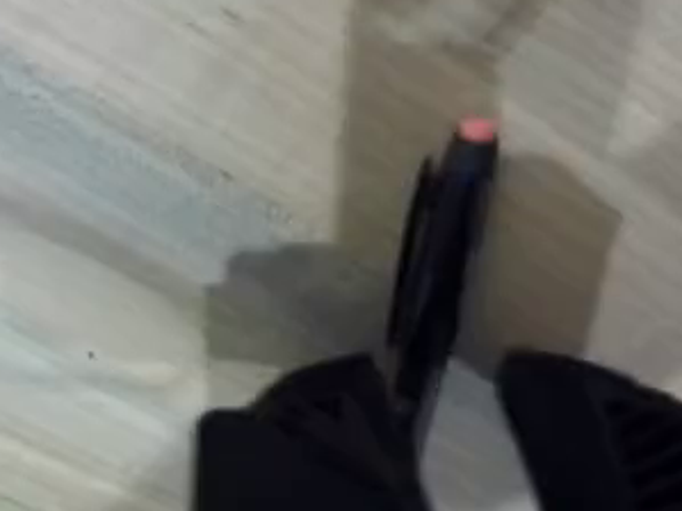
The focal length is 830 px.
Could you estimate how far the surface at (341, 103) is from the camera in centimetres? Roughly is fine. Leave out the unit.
17

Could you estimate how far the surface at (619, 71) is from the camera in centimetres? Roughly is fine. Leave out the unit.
18

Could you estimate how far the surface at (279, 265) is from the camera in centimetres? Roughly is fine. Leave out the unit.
19

